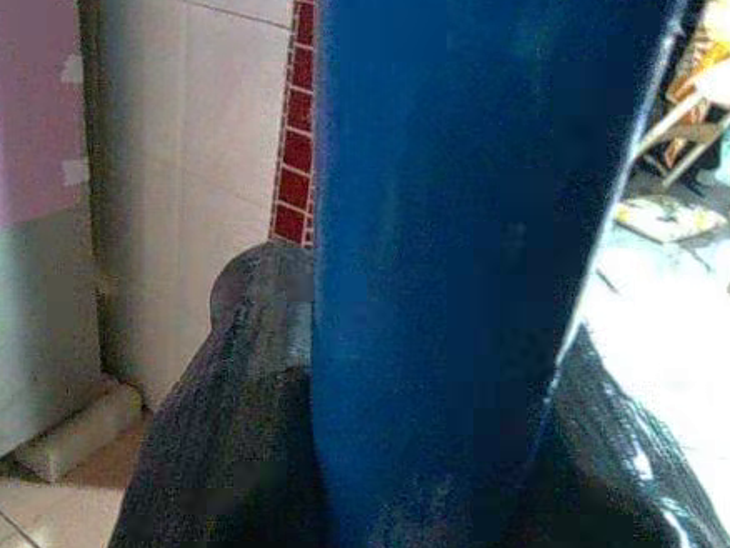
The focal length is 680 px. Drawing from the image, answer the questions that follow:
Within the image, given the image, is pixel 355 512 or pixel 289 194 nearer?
pixel 355 512

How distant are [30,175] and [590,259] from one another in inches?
36.35

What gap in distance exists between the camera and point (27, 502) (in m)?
1.021

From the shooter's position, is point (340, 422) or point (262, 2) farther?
point (262, 2)

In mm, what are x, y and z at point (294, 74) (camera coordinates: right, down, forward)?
(-85, -242, 803)

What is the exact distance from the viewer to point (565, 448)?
61 millimetres

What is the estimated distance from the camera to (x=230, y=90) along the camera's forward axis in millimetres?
875

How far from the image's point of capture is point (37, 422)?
1020 mm

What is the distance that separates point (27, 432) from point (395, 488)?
3.592ft

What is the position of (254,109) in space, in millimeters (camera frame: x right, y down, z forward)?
(-143, -214, 861)

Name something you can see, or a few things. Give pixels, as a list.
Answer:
- blue handle [475, 164]

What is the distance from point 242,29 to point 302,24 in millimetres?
98

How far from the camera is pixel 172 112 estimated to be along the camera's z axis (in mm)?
949

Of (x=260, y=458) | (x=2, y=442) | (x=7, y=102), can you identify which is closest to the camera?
(x=260, y=458)

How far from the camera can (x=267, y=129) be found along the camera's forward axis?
2.822ft

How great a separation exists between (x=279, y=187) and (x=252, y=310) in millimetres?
814

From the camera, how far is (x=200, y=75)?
35.29 inches

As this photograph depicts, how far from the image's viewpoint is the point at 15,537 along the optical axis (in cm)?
97.2
